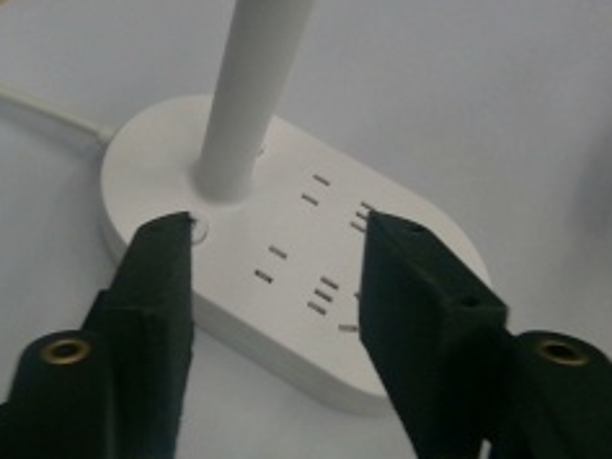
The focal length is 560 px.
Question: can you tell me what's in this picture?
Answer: a dark two-fingered gripper is held over a white rounded base with slots in its top and an upright post, sitting on a pale surface.

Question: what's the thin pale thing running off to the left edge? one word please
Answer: cord

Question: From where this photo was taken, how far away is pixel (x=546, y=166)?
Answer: 347 mm

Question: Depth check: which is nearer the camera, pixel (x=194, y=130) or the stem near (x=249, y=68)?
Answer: The stem near (x=249, y=68)

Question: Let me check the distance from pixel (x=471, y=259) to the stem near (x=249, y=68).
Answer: 138 mm

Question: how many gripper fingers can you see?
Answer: there are two gripper fingers.

